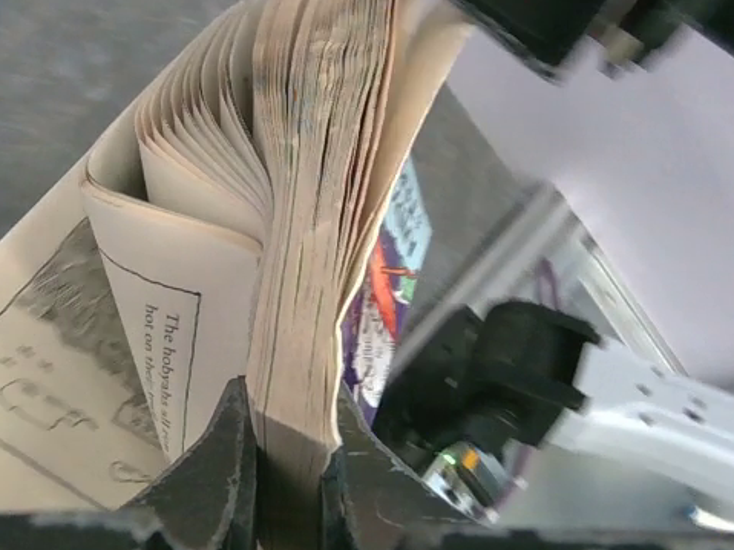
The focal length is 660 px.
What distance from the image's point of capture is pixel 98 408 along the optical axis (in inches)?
6.39

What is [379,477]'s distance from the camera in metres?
0.089

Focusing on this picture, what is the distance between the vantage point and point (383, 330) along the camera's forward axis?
0.671 feet

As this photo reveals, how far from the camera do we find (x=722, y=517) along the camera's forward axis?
2.169 ft

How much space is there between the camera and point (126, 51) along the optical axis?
1.538 feet

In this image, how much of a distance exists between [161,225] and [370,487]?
3.85 inches

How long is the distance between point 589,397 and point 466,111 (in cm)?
37.8

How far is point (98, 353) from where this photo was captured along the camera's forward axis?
0.163 m

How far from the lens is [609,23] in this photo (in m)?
0.182

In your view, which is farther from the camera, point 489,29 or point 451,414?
point 451,414

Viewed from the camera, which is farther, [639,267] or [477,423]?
[639,267]

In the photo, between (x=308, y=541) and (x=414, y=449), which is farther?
(x=414, y=449)

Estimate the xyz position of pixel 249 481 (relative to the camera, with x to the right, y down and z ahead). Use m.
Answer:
(-0.017, 0.029, 0.090)

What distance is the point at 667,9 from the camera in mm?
189

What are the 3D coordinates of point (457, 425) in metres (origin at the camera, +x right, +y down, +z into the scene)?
(0.060, 0.101, 0.450)

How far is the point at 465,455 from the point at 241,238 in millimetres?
415

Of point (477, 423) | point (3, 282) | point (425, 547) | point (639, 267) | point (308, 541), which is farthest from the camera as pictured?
point (639, 267)

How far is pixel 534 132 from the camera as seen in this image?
2.243 ft

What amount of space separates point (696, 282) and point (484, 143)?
24.8cm

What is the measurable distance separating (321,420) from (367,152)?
0.187 feet

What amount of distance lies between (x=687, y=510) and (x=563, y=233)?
30.6cm

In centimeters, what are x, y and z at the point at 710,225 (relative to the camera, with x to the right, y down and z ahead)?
(31.2, -4.4, 64.1)

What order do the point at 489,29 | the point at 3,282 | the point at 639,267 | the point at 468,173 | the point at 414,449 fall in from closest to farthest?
the point at 3,282
the point at 489,29
the point at 414,449
the point at 468,173
the point at 639,267
